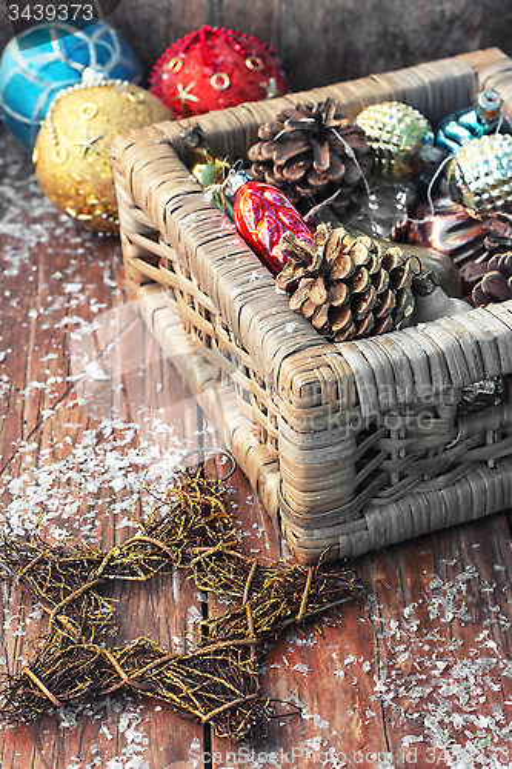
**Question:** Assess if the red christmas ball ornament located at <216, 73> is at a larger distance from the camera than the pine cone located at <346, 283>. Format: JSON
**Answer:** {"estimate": true}

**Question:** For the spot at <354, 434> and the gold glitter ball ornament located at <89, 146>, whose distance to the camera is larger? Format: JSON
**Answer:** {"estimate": "gold glitter ball ornament located at <89, 146>"}

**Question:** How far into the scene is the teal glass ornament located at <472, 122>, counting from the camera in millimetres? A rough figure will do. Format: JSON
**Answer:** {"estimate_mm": 642}

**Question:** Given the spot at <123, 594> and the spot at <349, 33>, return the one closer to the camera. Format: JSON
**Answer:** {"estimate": "spot at <123, 594>"}

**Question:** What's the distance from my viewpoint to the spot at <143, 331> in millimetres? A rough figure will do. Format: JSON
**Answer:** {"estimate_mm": 681}

